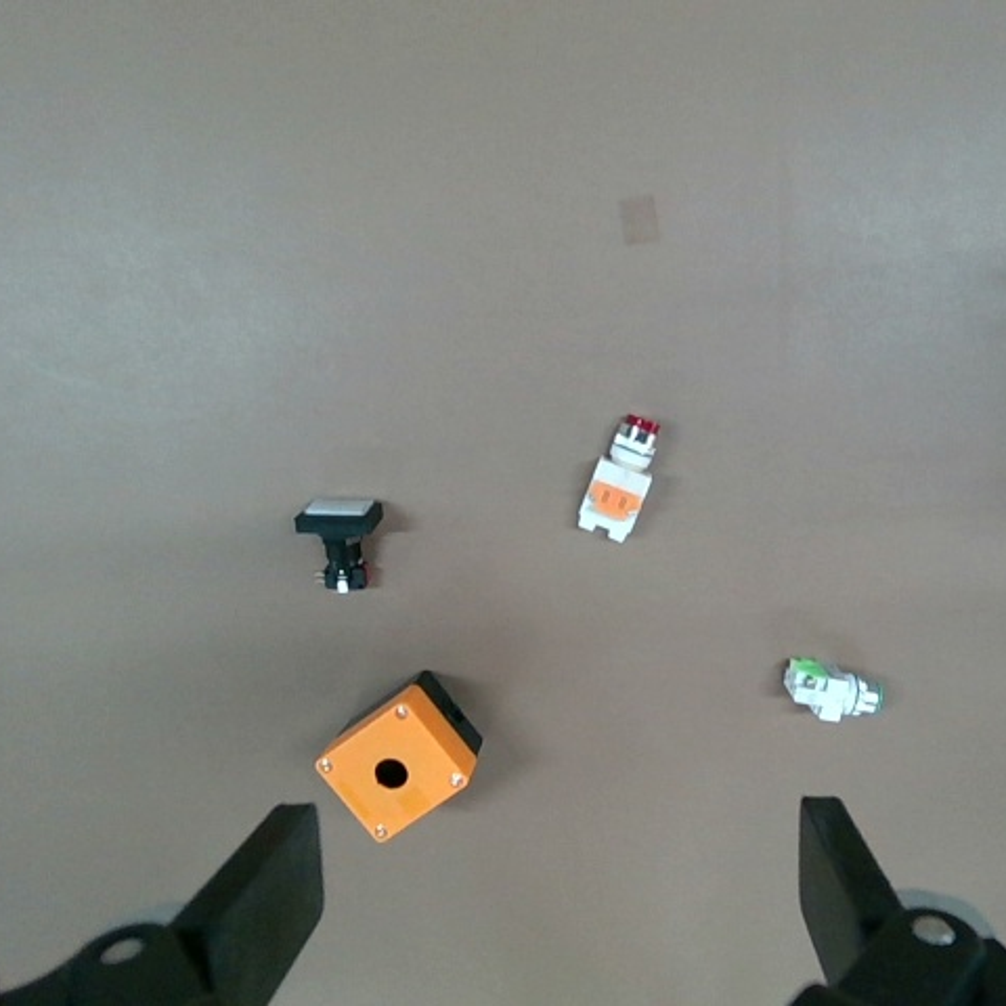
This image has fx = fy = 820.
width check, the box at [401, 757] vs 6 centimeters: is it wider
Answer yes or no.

yes

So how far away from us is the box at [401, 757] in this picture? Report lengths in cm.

Maybe 52.8 centimeters.

